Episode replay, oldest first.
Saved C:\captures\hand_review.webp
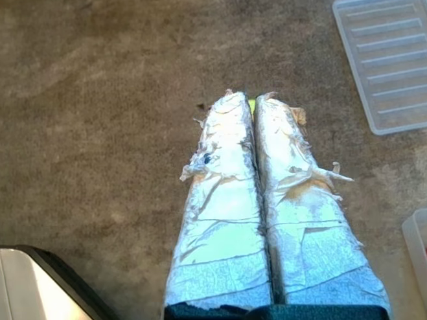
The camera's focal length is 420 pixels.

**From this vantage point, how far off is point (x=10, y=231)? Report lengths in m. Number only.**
0.716

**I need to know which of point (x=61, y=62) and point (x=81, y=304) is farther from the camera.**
point (x=61, y=62)

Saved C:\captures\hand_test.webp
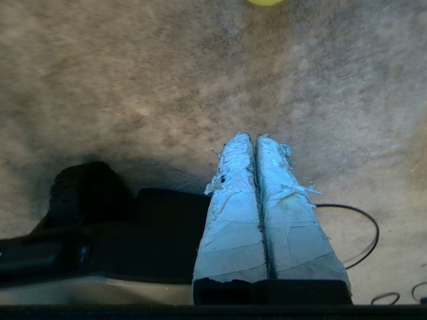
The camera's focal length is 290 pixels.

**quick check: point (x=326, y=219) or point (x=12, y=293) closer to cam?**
point (x=12, y=293)

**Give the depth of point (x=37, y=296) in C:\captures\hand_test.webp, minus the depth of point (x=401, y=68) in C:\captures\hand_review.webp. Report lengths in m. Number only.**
-0.370

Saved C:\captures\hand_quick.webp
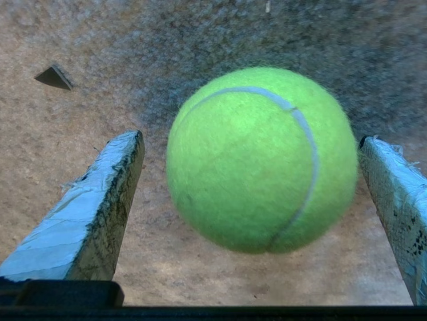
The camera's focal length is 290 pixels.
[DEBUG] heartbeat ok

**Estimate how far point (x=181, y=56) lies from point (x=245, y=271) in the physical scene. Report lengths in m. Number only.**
0.197

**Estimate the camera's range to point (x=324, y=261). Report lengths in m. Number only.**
0.231

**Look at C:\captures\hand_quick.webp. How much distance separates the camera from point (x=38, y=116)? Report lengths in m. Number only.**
0.170

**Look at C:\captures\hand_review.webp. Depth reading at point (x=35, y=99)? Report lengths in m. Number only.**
0.775

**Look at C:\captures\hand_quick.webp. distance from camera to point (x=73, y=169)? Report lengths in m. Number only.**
0.196

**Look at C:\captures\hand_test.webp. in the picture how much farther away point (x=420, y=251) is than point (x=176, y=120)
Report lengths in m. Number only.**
0.284

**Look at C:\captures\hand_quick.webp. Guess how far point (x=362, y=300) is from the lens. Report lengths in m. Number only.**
0.265

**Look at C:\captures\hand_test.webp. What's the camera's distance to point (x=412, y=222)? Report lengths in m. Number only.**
0.683

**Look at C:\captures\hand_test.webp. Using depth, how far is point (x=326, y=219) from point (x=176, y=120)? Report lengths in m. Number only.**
0.442

